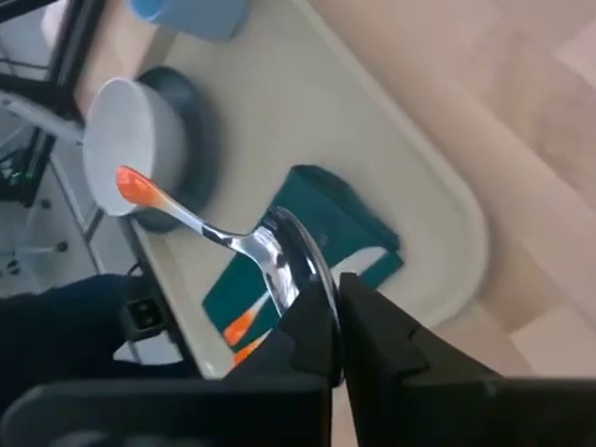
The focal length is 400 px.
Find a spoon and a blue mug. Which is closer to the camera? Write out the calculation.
Spoon: at (278, 246), depth: about 12.9 cm
Blue mug: at (206, 22), depth: about 39.0 cm
Compare the depths: 12.9 < 39.0
Answer: spoon
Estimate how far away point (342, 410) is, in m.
0.368
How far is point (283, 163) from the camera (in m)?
0.391
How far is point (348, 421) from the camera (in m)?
0.364
